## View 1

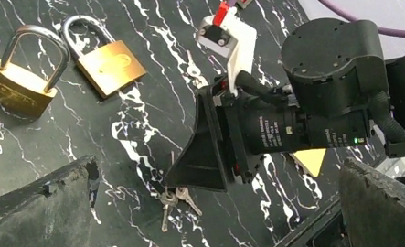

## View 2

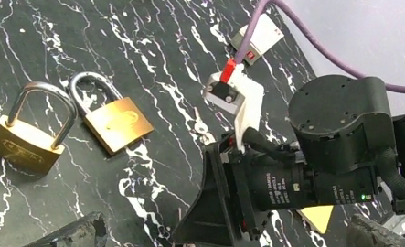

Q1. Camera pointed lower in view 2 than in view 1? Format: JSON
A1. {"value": "no"}

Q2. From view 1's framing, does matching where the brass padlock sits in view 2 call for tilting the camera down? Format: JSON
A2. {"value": "no"}

